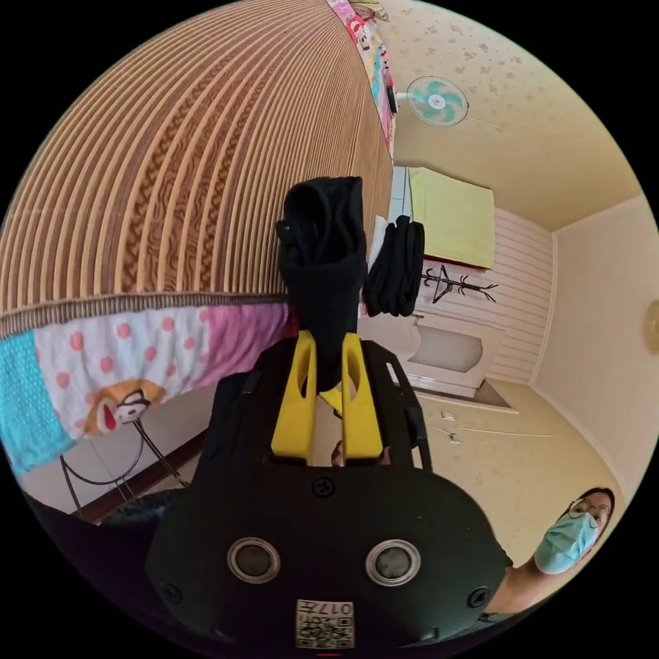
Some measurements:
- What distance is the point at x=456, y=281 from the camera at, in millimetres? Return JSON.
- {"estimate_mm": 2328}
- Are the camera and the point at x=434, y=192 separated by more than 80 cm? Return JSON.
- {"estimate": true}
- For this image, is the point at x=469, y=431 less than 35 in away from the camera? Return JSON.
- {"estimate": false}
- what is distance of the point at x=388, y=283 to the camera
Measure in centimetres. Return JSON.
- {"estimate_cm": 84.1}
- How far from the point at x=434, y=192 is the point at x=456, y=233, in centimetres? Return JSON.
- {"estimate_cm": 59.4}
